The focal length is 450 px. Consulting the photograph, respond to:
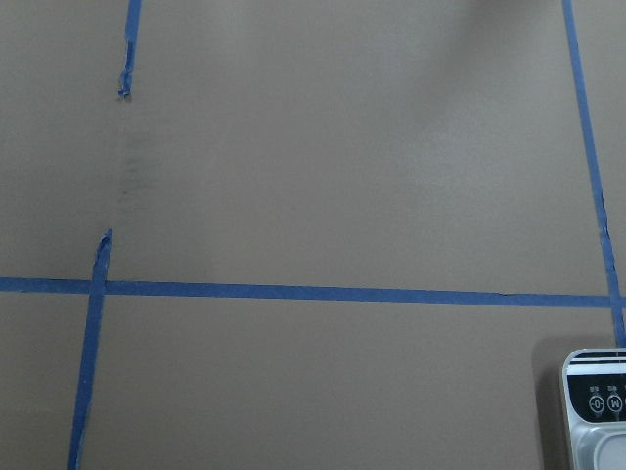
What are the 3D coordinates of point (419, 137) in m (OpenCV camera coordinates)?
(0.088, -0.084, 0.381)

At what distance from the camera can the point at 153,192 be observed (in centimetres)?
33.9

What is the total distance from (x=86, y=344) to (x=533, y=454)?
0.327 m

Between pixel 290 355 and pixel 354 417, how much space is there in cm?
6.2

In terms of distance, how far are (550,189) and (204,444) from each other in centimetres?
33.7

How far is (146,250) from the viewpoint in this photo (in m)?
0.328

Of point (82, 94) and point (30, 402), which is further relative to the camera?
point (82, 94)

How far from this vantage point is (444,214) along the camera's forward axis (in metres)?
0.367

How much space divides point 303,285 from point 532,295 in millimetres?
183

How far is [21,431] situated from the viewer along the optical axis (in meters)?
0.291

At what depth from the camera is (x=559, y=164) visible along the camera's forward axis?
39.3cm

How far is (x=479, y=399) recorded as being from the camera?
1.101ft

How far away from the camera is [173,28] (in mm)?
374

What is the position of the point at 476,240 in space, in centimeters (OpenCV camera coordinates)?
(13.1, 0.2, 36.6)

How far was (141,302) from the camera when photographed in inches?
12.58

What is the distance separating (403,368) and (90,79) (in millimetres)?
325

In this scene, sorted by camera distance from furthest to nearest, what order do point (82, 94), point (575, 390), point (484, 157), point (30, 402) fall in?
point (484, 157)
point (82, 94)
point (575, 390)
point (30, 402)

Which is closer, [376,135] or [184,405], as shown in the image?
[184,405]

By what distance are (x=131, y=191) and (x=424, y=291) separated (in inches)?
9.15

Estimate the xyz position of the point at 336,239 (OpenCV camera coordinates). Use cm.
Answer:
(1.8, 0.1, 35.0)

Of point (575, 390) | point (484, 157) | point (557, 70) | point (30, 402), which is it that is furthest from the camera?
point (557, 70)

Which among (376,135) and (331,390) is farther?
(376,135)

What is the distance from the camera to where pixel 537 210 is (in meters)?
0.379
